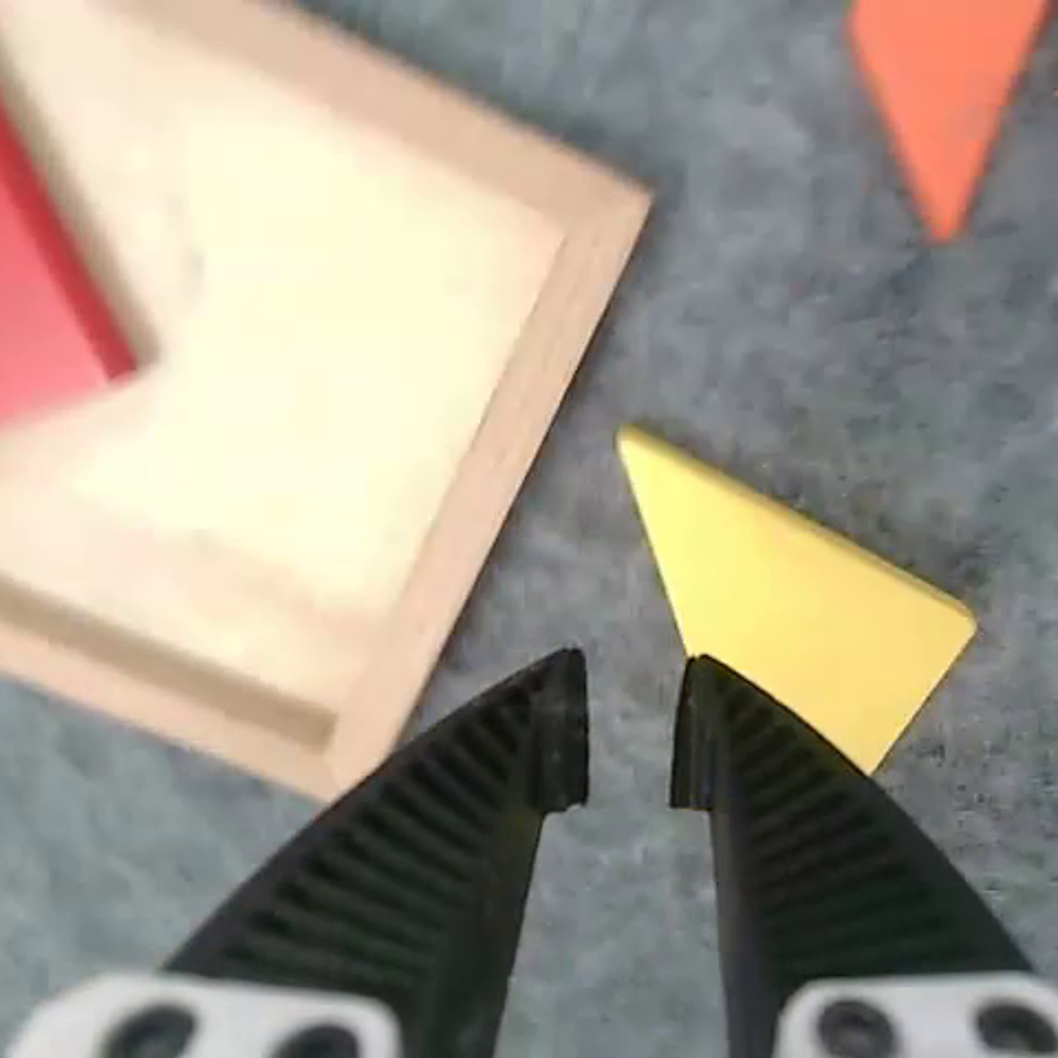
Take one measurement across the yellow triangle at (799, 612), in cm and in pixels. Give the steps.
Physical span ≈ 6.2 cm
Edge pixels: (638, 507), (927, 696)
Span in pixels = √((927 − 638)² + (696 − 507)²) = 345 px
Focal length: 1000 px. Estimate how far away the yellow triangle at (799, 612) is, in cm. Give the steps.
Distance = focal length × physical span / span in pixels = 1000 × 6.2 / 345 = 18.0 cm
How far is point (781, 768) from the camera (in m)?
0.106
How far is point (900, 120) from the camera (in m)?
0.152
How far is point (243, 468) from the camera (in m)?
0.170
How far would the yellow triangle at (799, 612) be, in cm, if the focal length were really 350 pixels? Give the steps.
Distance = focal length × physical span / span in pixels = 350 × 6.2 / 345 = 6.3 cm
